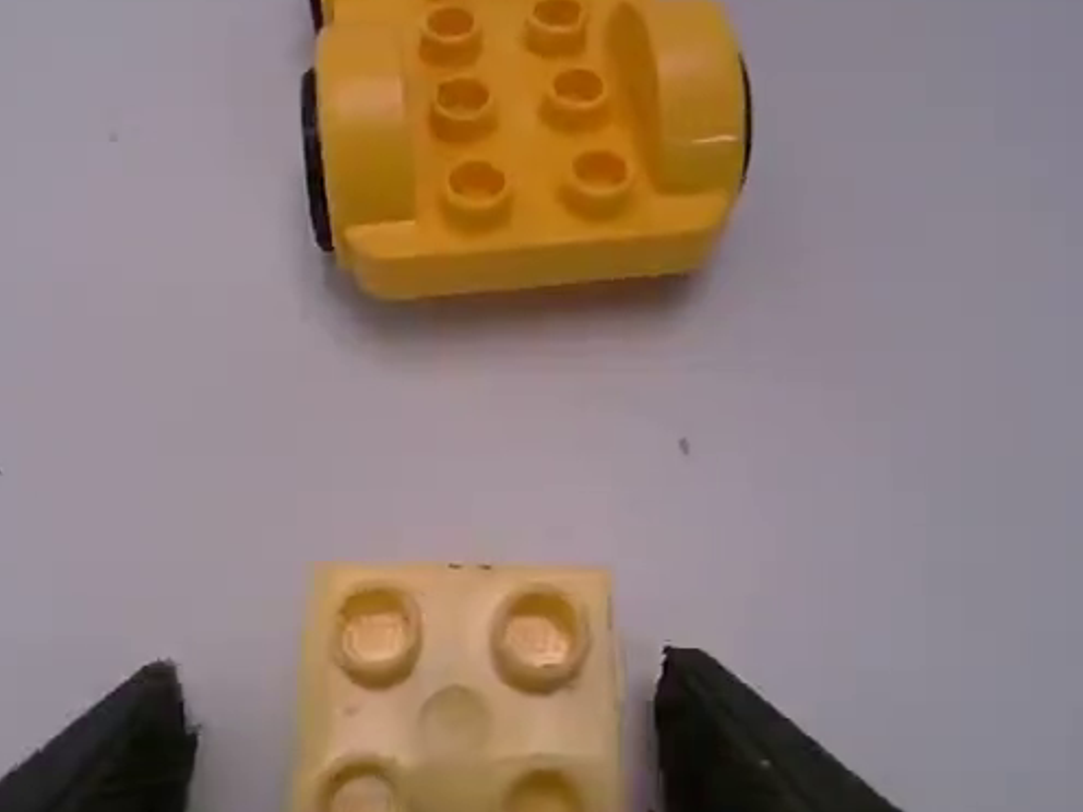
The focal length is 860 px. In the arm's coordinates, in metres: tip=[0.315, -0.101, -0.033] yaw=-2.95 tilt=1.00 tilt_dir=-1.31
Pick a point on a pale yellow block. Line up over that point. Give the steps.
Pale yellow block: pixel (453, 802)
Where the gripper would land: (424, 703)
Gap right in the picture ~ 0.004 m
Gap up in the picture ~ -0.011 m
Picture right, in the arm's axes = (cos(yaw), sin(yaw)) = (cos(-2.95), sin(-2.95)) = (-0.982, -0.190)
Picture up, in the arm's axes = (-sin(yaw), cos(yaw)) = (0.190, -0.982)
Move = gap right * picture right + gap up * picture up = 0.004 * (-0.982, -0.190) + (-0.011) * (0.190, -0.982) = (-0.006, 0.010) m
Goal = tip + move = (0.315, -0.101) + (-0.006, 0.010) = (0.309, -0.091) m
Distance to move = sqrt((-0.006)**2 + 0.010**2) = 0.012 m
Already lined up (within 0.02 m)? 0.012 < 0.02, so yes
